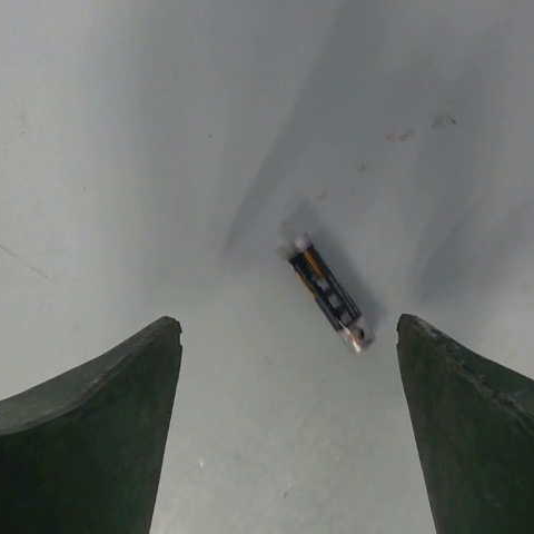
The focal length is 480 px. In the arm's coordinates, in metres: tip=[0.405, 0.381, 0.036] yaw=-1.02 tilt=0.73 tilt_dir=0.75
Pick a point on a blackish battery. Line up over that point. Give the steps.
Blackish battery: pixel (333, 299)
Where the gripper would land: (296, 310)
Offset right in the picture: about 0.013 m
Offset up in the picture: about 0.006 m
Picture right, in the arm's axes = (cos(yaw), sin(yaw)) = (cos(-1.02), sin(-1.02)) = (0.523, -0.852)
Picture up, in the arm's axes = (-sin(yaw), cos(yaw)) = (0.852, 0.523)
Move = offset right * picture right + offset up * picture up = 0.013 * (0.523, -0.852) + 0.006 * (0.852, 0.523) = (0.012, -0.008) m
Goal = tip + move = (0.405, 0.381) + (0.012, -0.008) = (0.417, 0.373) m
Distance to move = sqrt(0.012^2 + (-0.008)^2) = 0.014 m
Lined up to begin with (within 0.02 m)? 0.014 < 0.02, so yes
